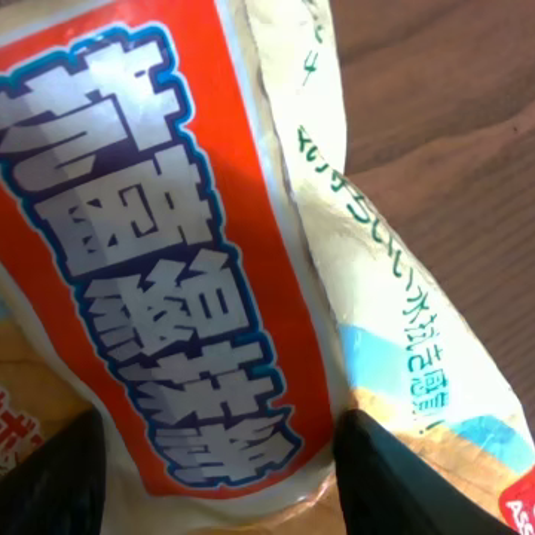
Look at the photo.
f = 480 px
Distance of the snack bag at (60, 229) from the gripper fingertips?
I estimate 2.2 inches.
